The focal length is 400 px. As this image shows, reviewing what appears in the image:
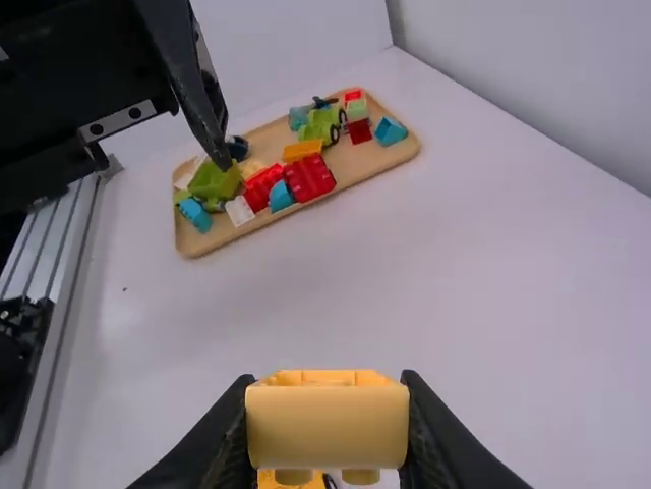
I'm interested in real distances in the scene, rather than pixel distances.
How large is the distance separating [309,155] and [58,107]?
0.436 meters

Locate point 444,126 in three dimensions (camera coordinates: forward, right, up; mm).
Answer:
(591, 174, 182)

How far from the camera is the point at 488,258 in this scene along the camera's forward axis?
1.350 feet

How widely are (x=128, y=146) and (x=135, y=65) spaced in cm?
71.3

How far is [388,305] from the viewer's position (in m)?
0.409

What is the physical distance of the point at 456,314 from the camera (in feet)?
1.245

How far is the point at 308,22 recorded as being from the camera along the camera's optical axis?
2.493 feet

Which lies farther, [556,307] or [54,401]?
[54,401]

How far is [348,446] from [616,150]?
519 millimetres

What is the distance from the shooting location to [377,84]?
74.4cm

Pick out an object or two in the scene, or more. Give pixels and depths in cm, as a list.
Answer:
- block [328, 426]: 7.7 cm

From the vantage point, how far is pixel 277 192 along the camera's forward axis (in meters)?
0.550

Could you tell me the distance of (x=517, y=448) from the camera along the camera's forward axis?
29.1 cm

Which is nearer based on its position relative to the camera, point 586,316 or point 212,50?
point 586,316

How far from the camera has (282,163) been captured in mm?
648

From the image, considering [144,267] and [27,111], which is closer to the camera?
[27,111]

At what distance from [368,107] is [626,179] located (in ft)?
1.288

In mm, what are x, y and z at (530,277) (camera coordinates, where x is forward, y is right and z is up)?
(382, 196, -27)
